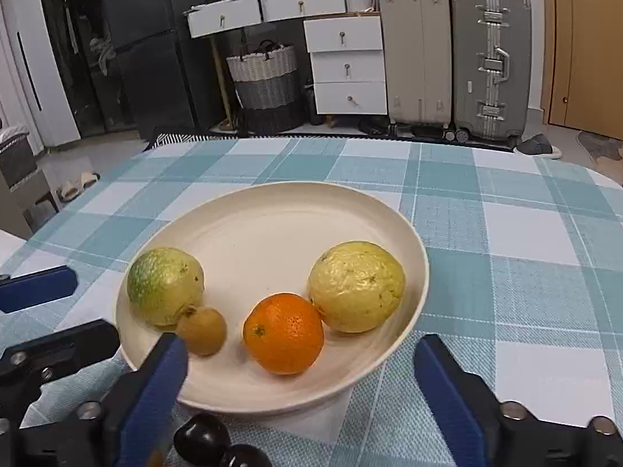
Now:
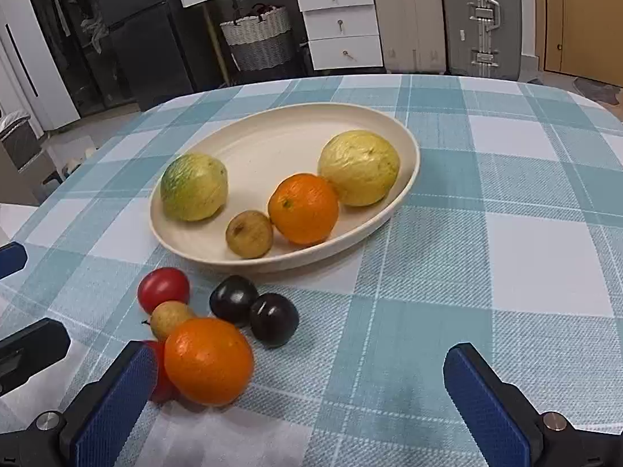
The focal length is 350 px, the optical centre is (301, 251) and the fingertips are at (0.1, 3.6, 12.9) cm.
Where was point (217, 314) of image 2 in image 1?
[182, 455]
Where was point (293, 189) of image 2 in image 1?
[270, 315]
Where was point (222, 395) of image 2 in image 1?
out of view
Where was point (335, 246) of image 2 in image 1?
[319, 389]
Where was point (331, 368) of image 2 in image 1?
out of view
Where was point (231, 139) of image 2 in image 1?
[216, 216]
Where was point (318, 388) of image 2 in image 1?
out of view
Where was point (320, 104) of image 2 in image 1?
[317, 183]
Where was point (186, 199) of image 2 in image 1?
[153, 310]
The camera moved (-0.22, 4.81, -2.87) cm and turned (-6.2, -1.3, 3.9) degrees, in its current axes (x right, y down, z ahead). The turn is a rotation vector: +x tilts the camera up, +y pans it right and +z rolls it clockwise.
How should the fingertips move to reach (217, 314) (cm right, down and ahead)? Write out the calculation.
In image 1: (182, 455)
Lens distortion: too large to triangulate
Estimated depth ≈ 16.9 cm
Right of the camera ≈ -4.2 cm
Down from the camera ≈ 3.2 cm
From the fingertips = (right, down, depth) - fingertips = (-4.2, 3.2, 16.9) - (0.1, 3.6, 12.9) = (-4.3, -0.4, 4.0) cm
If I closed now, would that point be between the fingertips? no
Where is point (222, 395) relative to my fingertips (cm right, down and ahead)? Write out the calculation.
In image 1: out of view, so can't triangulate
Estimated depth ≈ 13.2 cm
Right of the camera ≈ -3.2 cm
Down from the camera ≈ 5.9 cm
From the fingertips = (right, down, depth) - fingertips = (-3.2, 5.9, 13.2) - (0.1, 3.6, 12.9) = (-3.3, 2.3, 0.3) cm
If I closed now, would that point be between the fingertips? no
